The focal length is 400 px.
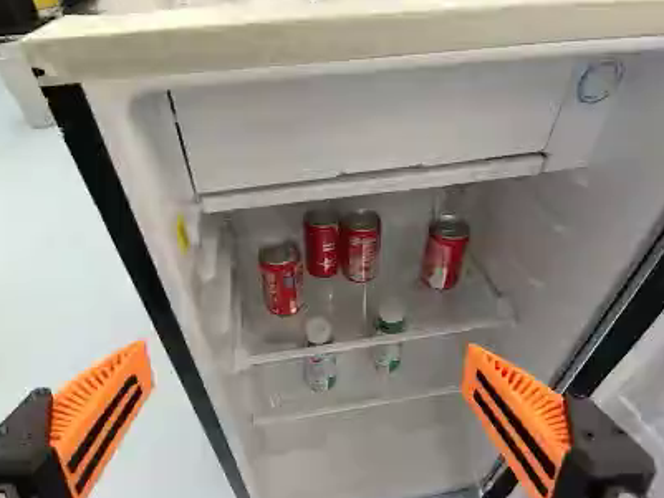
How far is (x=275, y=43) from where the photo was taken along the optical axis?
204 mm

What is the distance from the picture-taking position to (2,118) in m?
2.269

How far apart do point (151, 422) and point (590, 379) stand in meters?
0.827

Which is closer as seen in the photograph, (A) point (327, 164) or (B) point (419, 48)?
(B) point (419, 48)

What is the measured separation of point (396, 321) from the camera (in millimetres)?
614

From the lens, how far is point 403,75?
12.38 inches

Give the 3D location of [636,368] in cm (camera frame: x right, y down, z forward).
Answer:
(25.6, 10.1, 33.8)

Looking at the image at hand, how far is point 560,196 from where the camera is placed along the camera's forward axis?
1.494ft

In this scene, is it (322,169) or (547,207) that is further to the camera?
(547,207)

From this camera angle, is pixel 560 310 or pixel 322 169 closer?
pixel 322 169

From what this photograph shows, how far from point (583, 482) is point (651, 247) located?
35.7 cm

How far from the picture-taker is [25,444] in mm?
103

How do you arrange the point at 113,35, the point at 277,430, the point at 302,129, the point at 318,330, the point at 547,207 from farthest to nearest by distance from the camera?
1. the point at 277,430
2. the point at 318,330
3. the point at 547,207
4. the point at 302,129
5. the point at 113,35

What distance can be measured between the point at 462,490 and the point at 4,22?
15.426ft

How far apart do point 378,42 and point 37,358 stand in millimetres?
1154

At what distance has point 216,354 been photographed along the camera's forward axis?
385mm

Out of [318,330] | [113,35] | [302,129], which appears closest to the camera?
[113,35]

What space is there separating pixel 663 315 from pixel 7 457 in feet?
1.334

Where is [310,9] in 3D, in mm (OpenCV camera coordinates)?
(-11, -125, 211)

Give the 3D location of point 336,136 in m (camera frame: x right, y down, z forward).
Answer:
(0.004, -0.093, 0.335)

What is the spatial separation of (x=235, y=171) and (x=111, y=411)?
233 mm

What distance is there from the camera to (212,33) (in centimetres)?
19.6

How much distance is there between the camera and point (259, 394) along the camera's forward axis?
24.99 inches
